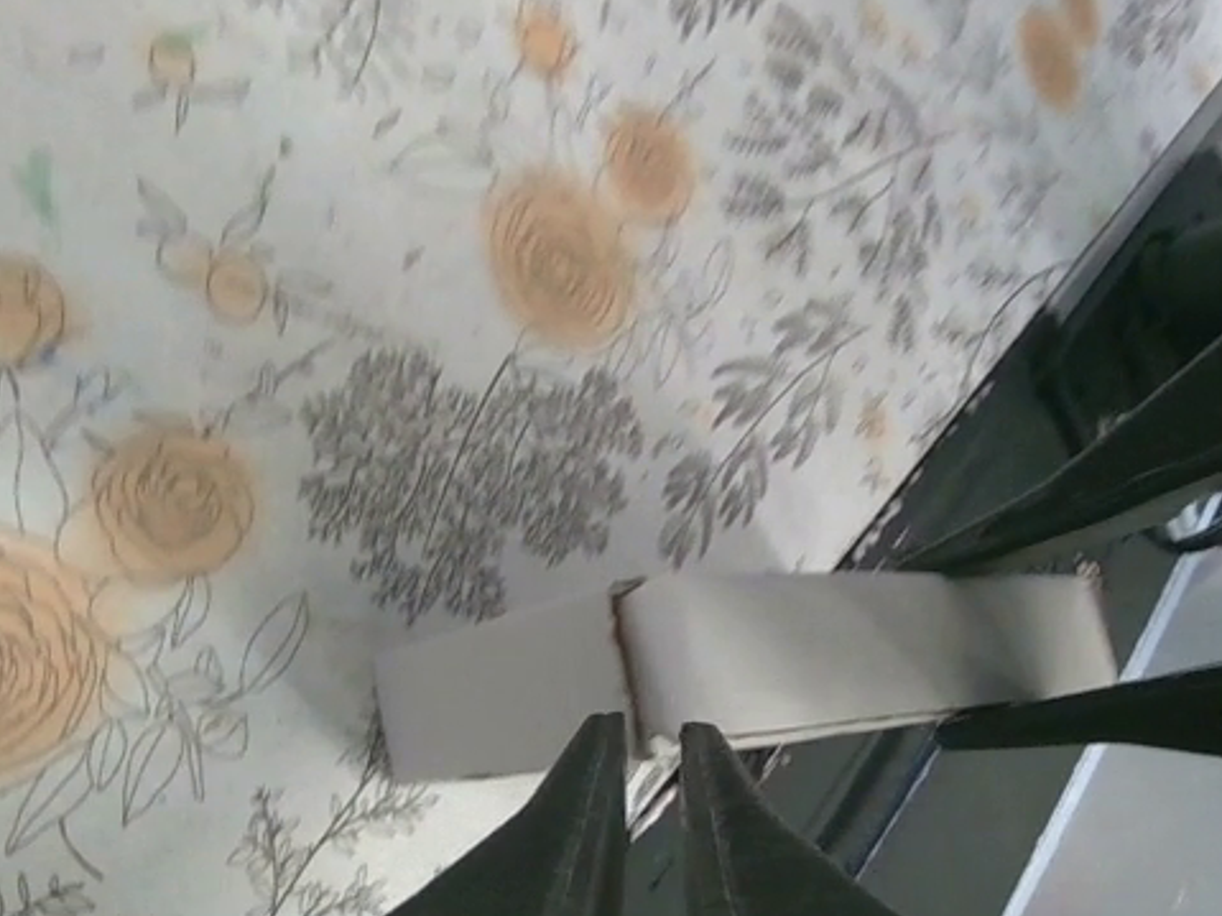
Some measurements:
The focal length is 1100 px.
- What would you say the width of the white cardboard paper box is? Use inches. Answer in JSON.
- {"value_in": 1.0}
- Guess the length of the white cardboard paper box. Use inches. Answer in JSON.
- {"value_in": 5.9}
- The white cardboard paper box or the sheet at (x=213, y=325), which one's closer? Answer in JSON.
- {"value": "white cardboard paper box"}
